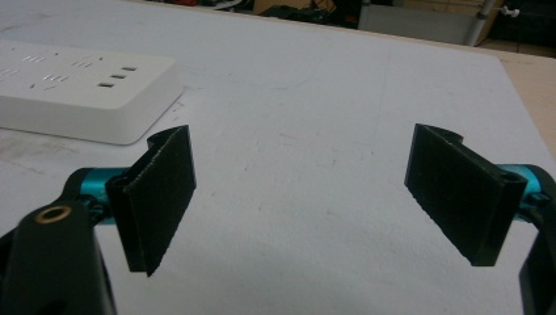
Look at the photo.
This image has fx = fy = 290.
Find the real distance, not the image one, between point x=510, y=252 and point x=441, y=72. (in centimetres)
22 cm or so.
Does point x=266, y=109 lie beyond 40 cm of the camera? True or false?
False
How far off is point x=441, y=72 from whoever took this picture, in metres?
I'd estimate 0.30 m.
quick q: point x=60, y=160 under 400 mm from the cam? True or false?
True
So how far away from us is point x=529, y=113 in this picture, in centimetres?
Maybe 27 cm.
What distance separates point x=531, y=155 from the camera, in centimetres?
It's roughly 20 cm from the lens.
